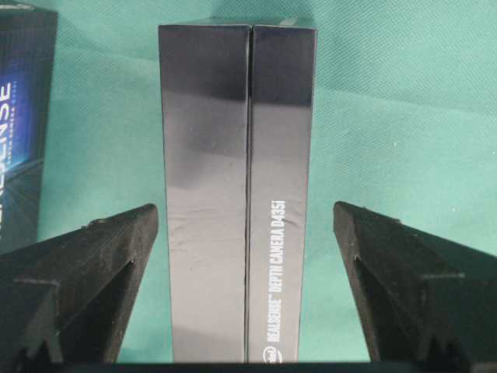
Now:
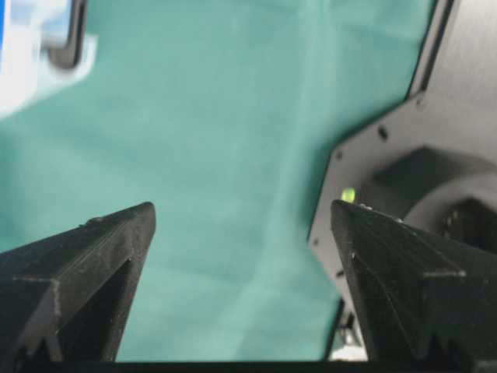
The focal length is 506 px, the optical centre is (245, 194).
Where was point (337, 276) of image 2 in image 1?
out of view
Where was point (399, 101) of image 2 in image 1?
out of view
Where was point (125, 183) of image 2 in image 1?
out of view
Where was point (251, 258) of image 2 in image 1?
out of view
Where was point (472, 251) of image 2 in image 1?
on the gripper
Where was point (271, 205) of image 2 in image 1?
out of view
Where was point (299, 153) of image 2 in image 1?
out of view
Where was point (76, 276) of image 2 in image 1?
on the gripper
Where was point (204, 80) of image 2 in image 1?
out of view
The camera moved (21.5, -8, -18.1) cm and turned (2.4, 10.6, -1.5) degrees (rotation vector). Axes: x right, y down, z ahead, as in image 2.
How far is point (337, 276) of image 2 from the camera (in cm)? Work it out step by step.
In image 1: out of view, so can't triangulate
Depth ≈ 44.9 cm
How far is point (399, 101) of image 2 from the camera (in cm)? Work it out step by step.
In image 1: out of view, so can't triangulate
Depth ≈ 42.1 cm
